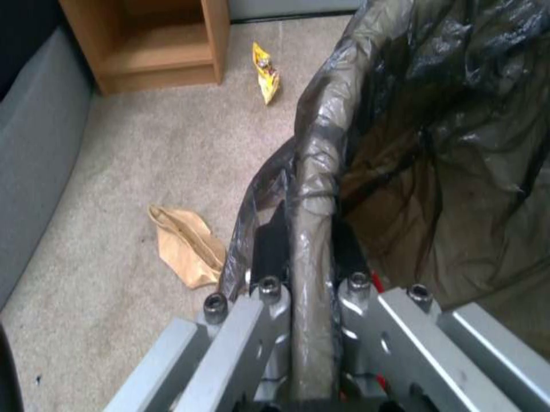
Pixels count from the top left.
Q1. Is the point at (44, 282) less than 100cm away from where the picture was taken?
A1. yes

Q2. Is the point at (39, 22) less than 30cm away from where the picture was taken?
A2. no

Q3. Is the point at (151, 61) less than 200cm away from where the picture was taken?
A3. yes

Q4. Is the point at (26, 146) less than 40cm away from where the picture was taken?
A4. no

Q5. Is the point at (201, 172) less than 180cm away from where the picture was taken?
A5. yes

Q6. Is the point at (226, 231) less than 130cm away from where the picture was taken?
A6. yes

